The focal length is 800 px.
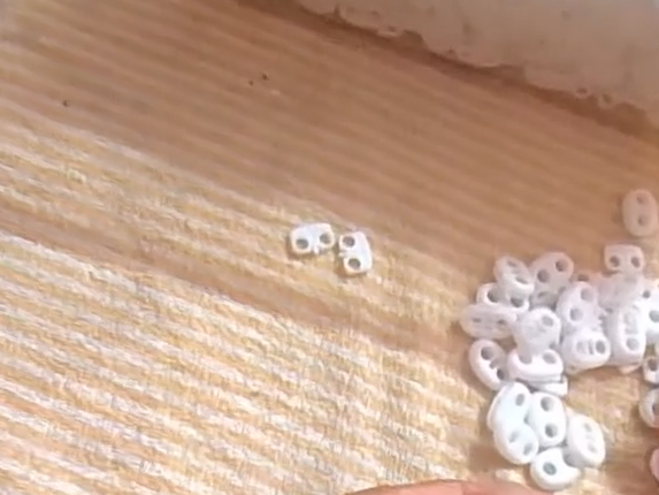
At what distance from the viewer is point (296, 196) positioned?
34.4 cm

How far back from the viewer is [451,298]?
0.339 meters

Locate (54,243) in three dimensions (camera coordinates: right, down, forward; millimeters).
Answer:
(-111, -2, 320)

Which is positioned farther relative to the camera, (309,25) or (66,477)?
(309,25)

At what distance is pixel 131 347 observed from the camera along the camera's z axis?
0.313 metres

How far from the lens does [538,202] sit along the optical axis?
1.195 feet

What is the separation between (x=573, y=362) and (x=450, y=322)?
0.051m

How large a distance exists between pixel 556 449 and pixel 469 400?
0.038 meters

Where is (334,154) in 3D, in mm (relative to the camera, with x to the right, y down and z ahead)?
(2, -41, 354)

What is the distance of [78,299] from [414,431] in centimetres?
14.3

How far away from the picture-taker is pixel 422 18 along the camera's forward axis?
1.104 feet

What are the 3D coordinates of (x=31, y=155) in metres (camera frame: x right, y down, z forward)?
(-0.123, -0.038, 0.328)

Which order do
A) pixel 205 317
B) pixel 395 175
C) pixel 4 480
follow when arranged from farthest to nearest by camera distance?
pixel 395 175 > pixel 205 317 > pixel 4 480

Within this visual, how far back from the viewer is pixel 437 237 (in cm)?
35.1

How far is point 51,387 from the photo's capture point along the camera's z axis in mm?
303

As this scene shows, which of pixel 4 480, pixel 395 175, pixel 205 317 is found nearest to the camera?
pixel 4 480

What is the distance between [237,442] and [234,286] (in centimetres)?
6.2

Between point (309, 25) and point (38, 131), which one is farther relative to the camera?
point (309, 25)

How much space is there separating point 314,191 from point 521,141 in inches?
4.05

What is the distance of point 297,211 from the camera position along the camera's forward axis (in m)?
0.342

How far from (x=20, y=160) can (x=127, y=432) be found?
4.72 inches

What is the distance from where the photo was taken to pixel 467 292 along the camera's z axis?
1.121 feet
